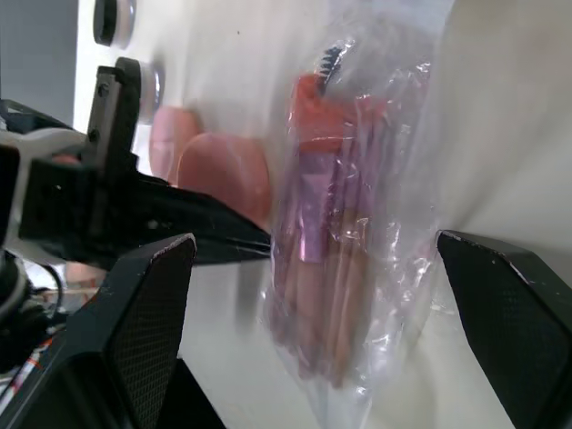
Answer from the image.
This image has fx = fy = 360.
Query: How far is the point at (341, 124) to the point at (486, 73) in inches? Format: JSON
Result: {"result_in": 1.7}
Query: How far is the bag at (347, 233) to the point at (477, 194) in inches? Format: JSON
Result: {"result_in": 1.7}
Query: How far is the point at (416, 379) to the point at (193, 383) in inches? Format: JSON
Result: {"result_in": 6.7}
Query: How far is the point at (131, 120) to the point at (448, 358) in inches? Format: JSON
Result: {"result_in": 5.8}
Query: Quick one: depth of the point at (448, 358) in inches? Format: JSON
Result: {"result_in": 3.9}
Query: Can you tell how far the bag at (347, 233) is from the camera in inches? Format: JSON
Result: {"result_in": 4.8}
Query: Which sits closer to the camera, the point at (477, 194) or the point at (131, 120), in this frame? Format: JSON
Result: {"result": "point at (477, 194)"}
